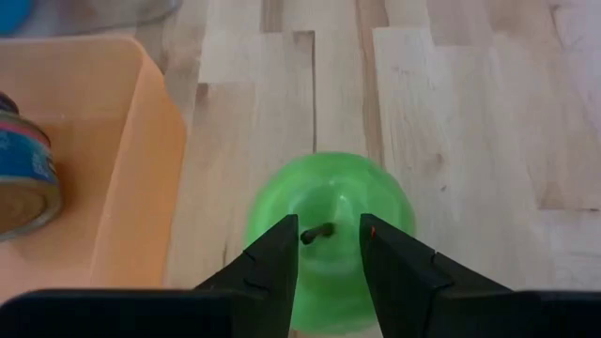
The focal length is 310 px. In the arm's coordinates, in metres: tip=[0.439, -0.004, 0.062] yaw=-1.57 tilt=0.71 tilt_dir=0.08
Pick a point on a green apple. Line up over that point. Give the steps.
Green apple: pixel (331, 187)
Spot straight below the gripper: (330, 227)
Error right in the picture ≈ 0.001 m
Error up in the picture ≈ 0.016 m
Picture right, in the arm's axes = (cos(yaw), sin(yaw)) = (cos(-1.57), sin(-1.57)) = (0.001, -1.000)
Picture up, in the arm's axes = (-sin(yaw), cos(yaw)) = (1.000, 0.001)
Move = error right × picture right + error up × picture up = 0.001 × (0.001, -1.000) + 0.016 × (1.000, 0.001) = (0.016, -0.001) m
Target = tip + move = (0.439, -0.004) + (0.016, -0.001) = (0.455, -0.005) m
Distance to move = √(0.016² + (-0.001)²) = 0.016 m
Lined up to begin with (within 0.02 m)? 0.016 < 0.02, so yes
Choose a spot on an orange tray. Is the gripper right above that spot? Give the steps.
Orange tray: pixel (82, 83)
Spot straight below the gripper: (330, 227)
Error right in the picture ≈ -0.152 m
Error up in the picture ≈ 0.099 m
Picture right, in the arm's axes = (cos(yaw), sin(yaw)) = (cos(-1.57), sin(-1.57)) = (0.001, -1.000)
Picture up, in the arm's axes = (-sin(yaw), cos(yaw)) = (1.000, 0.001)
Move = error right × picture right + error up × picture up = -0.152 × (0.001, -1.000) + 0.099 × (1.000, 0.001) = (0.099, 0.152) m
Target = tip + move = (0.439, -0.004) + (0.099, 0.152) = (0.538, 0.148) m
Distance to move = √(0.099² + 0.152²) = 0.181 m
Lined up (within 0.02 m)? 0.181 ≥ 0.02, so no
